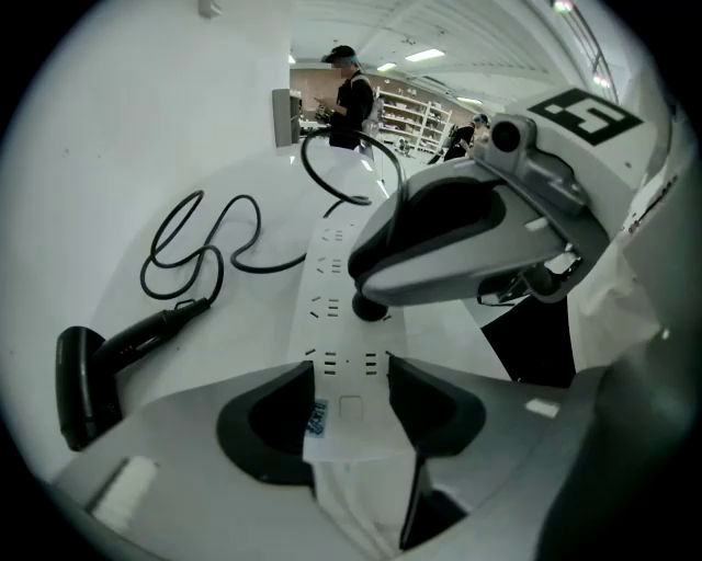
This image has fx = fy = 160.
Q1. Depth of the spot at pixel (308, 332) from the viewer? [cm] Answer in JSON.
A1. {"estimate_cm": 10.8}

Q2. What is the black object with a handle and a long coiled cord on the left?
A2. A hair dryer

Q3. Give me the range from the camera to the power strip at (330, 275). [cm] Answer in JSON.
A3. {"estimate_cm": 12.9}

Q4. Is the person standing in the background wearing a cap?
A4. Yes, a dark cap

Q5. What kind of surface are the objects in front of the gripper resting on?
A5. They are resting on a smooth white tabletop.

